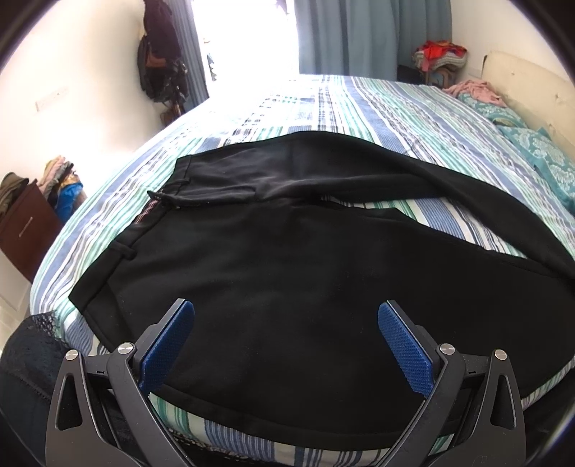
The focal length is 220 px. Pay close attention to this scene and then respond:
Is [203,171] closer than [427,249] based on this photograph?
No

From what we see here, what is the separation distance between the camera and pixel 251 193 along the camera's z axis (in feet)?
0.817

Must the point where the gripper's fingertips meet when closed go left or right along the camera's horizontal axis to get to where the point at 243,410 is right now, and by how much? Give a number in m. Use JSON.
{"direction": "left", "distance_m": 0.027}

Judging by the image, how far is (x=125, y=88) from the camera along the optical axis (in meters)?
1.383

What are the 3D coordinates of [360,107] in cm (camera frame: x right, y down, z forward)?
(25.4, -43.2, 61.8)

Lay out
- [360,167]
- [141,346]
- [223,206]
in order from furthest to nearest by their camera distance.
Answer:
[360,167]
[223,206]
[141,346]

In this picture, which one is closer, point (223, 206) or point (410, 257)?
point (410, 257)

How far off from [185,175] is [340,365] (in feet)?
1.149

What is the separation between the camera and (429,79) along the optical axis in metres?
1.422

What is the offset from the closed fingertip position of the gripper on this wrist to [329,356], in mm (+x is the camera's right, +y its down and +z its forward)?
(31, 45, 2)

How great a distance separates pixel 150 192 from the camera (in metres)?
0.267

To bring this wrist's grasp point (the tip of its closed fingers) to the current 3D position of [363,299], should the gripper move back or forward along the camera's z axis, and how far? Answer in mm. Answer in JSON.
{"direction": "forward", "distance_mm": 29}

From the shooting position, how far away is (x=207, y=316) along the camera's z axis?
0.157m

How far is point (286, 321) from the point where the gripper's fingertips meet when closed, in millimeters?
33

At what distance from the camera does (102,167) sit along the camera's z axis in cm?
141.5

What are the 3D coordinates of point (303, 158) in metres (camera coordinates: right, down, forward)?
(0.029, -0.121, 0.327)

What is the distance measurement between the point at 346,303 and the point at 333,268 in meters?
0.033

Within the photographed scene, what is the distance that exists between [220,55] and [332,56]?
164.2 centimetres

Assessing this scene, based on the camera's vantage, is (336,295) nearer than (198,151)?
Yes

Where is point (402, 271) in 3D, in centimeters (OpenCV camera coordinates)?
(10.3, 2.9, 17.4)

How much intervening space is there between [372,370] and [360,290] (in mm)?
64

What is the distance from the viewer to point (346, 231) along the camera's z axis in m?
0.207

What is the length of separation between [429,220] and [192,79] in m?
2.735

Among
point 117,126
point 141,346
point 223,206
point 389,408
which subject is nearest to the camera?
point 141,346

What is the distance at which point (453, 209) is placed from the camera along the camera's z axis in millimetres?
245

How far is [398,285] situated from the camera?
16.5cm

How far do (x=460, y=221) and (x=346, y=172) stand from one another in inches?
6.94
